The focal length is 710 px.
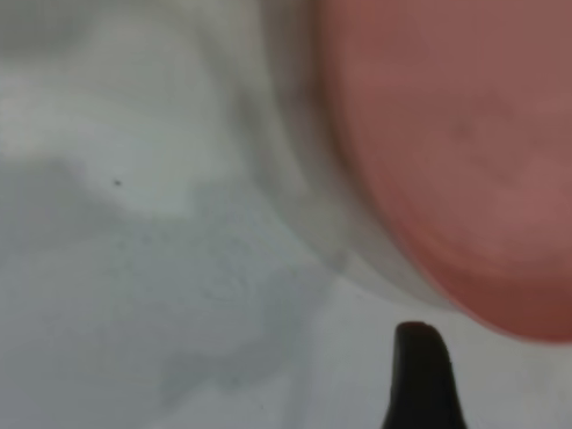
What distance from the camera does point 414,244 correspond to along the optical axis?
8.31 inches

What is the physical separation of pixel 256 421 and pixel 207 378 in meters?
0.02

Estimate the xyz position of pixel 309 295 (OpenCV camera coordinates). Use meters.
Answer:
(0.007, 0.023, 0.202)

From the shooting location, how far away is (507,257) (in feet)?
0.77

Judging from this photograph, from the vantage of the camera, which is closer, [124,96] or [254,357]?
[124,96]

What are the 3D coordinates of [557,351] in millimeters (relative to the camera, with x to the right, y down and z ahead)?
(99, 50, 259)

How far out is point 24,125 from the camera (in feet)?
0.52

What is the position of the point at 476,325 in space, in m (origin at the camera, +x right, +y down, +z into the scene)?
(0.064, 0.037, 0.237)

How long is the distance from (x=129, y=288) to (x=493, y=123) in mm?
123

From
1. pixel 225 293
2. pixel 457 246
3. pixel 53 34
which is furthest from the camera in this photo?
pixel 457 246

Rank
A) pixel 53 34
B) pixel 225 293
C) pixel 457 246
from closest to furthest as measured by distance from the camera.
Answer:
1. pixel 53 34
2. pixel 225 293
3. pixel 457 246

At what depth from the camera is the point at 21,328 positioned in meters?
0.17

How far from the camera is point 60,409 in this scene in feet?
0.57

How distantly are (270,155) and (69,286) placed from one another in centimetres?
6.0

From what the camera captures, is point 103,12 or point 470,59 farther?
point 470,59

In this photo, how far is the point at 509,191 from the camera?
0.760 feet

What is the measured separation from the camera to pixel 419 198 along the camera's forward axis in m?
0.21

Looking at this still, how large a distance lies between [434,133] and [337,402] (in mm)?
86

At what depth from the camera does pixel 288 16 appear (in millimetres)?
185

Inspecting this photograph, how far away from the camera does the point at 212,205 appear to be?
0.18 m

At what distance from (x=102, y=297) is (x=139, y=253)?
0.01 m

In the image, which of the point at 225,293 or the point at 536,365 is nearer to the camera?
the point at 225,293
